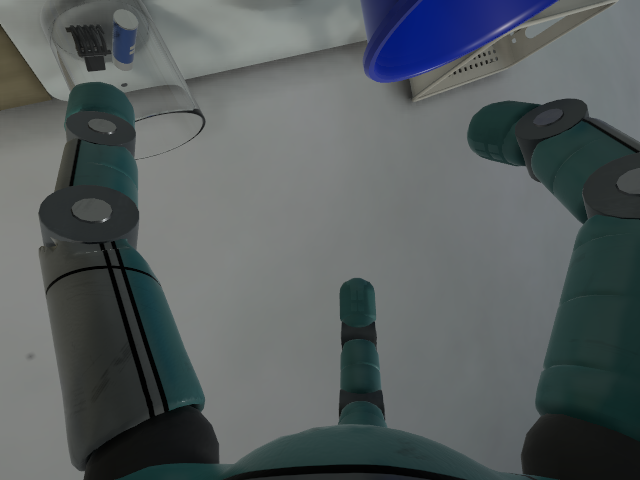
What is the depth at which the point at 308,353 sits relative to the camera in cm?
40.9

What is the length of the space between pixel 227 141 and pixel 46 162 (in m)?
0.176

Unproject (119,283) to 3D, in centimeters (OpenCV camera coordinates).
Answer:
(-3.7, 0.8, 6.0)

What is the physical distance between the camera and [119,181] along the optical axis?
80mm

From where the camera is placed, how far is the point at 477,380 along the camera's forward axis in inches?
20.49

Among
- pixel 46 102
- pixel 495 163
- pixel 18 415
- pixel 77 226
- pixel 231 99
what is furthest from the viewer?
pixel 495 163

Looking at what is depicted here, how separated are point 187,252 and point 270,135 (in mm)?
176

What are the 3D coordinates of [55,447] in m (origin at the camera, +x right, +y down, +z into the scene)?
(-0.243, 0.191, 0.302)

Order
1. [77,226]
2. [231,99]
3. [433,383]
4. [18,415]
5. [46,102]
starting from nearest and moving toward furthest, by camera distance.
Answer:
[77,226] → [18,415] → [46,102] → [231,99] → [433,383]

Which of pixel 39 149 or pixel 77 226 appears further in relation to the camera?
pixel 39 149

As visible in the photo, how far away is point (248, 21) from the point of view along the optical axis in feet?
1.040

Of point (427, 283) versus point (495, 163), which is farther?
point (495, 163)

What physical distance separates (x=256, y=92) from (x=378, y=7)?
0.236 meters

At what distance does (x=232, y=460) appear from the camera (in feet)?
1.190

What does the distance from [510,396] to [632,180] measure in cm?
61.5

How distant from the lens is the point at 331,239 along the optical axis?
43.6 cm

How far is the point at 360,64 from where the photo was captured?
1.574 feet

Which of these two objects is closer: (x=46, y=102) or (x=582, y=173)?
(x=582, y=173)

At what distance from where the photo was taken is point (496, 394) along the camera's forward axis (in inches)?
21.05

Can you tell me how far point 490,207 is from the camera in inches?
22.30

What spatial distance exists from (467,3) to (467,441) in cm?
57.3

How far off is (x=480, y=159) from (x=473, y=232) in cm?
13.0

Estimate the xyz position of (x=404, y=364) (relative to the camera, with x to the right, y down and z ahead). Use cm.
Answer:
(12.0, 17.7, 46.6)
